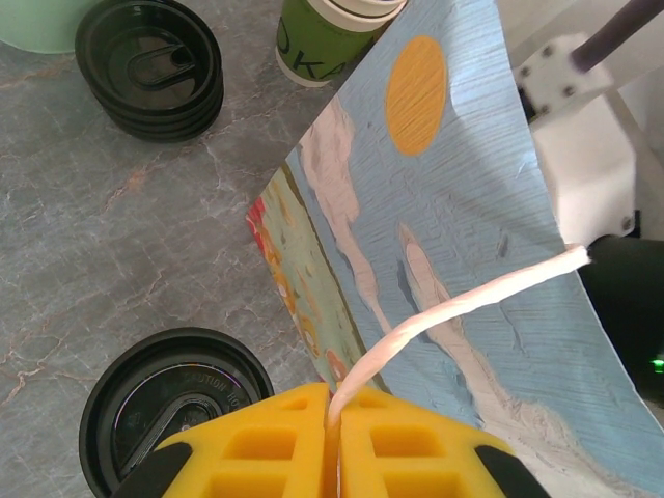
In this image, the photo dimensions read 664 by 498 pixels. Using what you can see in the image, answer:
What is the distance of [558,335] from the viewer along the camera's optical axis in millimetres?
103

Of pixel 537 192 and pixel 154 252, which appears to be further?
pixel 154 252

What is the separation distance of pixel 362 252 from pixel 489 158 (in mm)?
84

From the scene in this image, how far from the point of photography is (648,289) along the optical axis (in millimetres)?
124

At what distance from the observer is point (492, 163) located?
0.10 m

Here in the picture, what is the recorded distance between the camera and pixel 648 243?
0.14 meters

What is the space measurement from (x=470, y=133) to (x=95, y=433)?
191 millimetres

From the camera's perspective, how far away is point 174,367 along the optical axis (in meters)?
0.18

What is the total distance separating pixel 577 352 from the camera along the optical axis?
10.0 cm

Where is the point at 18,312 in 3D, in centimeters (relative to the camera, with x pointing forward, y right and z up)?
(26.7, -20.4, -4.2)

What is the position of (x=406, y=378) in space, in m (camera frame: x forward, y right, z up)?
(0.180, 0.035, -0.057)

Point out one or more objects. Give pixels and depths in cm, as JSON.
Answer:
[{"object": "paper bag", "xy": [446, 239], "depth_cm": 12.4}]

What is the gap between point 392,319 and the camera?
17.6 centimetres

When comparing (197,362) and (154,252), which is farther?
(154,252)

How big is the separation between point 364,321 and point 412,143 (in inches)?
4.17

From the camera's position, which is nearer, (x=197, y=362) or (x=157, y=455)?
(x=157, y=455)

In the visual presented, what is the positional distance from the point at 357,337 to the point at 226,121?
220 mm

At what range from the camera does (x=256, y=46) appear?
1.193 ft
